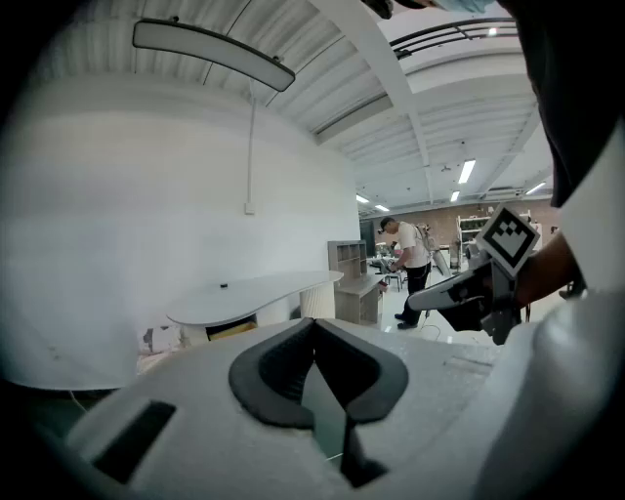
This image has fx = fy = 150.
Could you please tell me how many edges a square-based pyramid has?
A square-based pyramid has eight edges.
How far is it from the spot at pixel (189, 157) over to the spot near (233, 329)?
121.9 centimetres.
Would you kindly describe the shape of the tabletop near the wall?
It has a smooth, curved outline rather than a plain rectangular one.
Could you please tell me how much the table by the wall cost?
I'm sorry, but the photo doesn't show what the table cost.
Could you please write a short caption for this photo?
A wide-angle gripper's view of a bright indoor workspace, with someone in a cap standing in the background.
